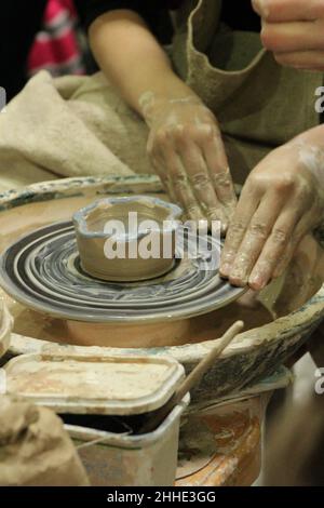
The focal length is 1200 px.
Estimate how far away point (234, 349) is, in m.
1.385
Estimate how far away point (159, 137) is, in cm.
184.7
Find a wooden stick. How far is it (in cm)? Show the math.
Pixel: (193, 377)
Edges: (145, 432), (242, 321)
Apparent size = √((242 − 145)² + (432 − 321)²) = 147 px
Actual size ≈ 15.6 cm
Distance from the camera = focal length × actual size / apparent size = 1200 × 15.6 / 147 = 127.3 cm
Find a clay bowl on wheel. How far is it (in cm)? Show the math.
Pixel: (126, 238)
Edges: (78, 244), (176, 229)
Apparent size = √((176 − 78)² + (244 − 229)²) = 99 px
Actual size ≈ 13.3 cm
Distance from the camera = focal length × actual size / apparent size = 1200 × 13.3 / 99 = 161.2 cm
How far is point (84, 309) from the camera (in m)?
1.498
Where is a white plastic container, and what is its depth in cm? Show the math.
Pixel: (109, 400)
Edges: (23, 355), (176, 456)
Apparent size = √((176 − 23)² + (456 − 355)²) = 183 px
Actual size ≈ 19.3 cm
Distance from the camera = focal length × actual size / apparent size = 1200 × 19.3 / 183 = 126.6 cm
